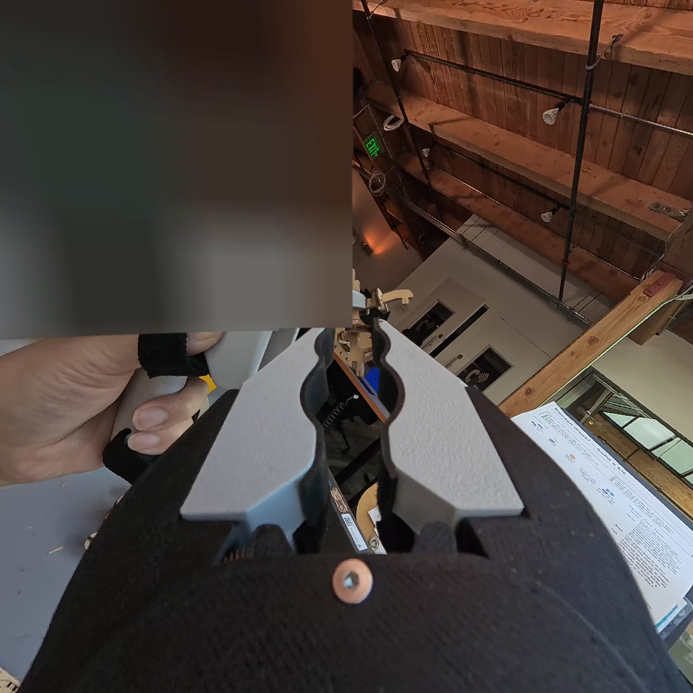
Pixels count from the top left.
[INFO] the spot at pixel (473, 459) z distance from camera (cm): 7
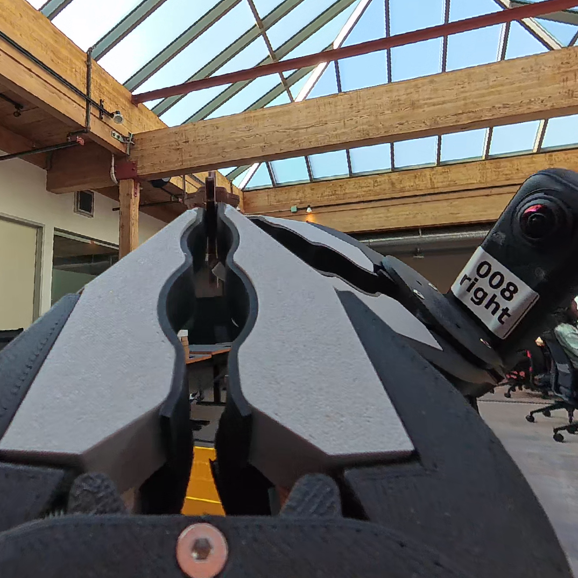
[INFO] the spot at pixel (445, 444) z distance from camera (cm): 7
